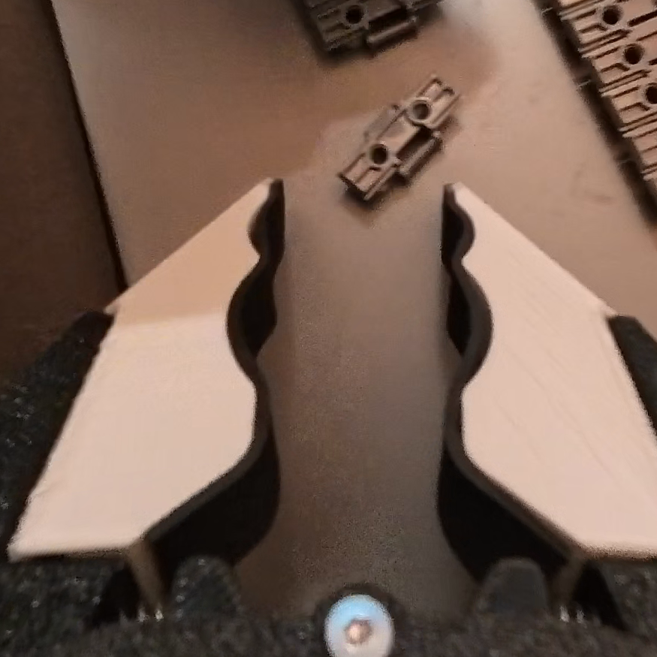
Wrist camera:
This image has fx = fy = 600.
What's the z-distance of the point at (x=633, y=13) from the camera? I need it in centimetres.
14.3
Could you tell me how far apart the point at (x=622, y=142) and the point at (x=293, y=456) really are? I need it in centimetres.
11.7
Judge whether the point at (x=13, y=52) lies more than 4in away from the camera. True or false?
True
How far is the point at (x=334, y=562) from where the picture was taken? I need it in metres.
0.154
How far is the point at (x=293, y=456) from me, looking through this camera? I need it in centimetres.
15.7
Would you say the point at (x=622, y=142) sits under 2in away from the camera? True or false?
False
